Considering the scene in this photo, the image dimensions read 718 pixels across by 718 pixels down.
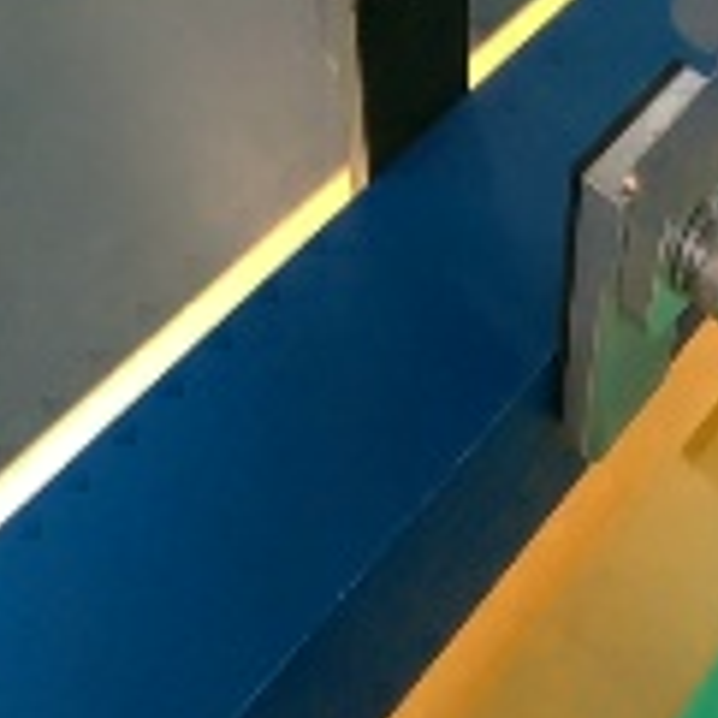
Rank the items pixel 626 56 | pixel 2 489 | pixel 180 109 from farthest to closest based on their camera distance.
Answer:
1. pixel 180 109
2. pixel 2 489
3. pixel 626 56

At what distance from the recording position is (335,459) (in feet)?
0.39

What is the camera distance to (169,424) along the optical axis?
4.91 inches

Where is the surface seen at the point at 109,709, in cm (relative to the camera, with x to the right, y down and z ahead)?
(-2.8, 3.0, 10.5)

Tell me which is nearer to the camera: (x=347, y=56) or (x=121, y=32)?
(x=347, y=56)

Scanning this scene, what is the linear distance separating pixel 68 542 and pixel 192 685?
2.3 cm

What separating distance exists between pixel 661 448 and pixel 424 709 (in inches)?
2.82

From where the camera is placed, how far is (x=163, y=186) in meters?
0.32

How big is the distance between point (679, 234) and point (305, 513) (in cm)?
5.2

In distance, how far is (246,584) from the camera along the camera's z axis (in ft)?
0.36

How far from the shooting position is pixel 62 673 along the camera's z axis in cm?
10.8

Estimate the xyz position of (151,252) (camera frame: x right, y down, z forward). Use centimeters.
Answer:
(-6.6, -2.5, 30.9)

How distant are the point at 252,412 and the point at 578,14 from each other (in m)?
0.08

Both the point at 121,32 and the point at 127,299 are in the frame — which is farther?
the point at 121,32

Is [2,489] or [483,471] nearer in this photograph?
[483,471]

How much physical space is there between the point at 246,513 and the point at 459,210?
0.05 metres

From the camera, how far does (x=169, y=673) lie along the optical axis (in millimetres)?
107

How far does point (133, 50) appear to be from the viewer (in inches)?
14.13

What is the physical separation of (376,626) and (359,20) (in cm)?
6.1

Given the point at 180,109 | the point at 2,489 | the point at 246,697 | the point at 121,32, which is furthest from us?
the point at 121,32

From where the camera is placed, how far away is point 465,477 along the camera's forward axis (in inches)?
4.69

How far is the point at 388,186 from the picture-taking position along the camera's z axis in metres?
0.14

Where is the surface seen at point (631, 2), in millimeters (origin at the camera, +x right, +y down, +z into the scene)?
(47, -46, 160)
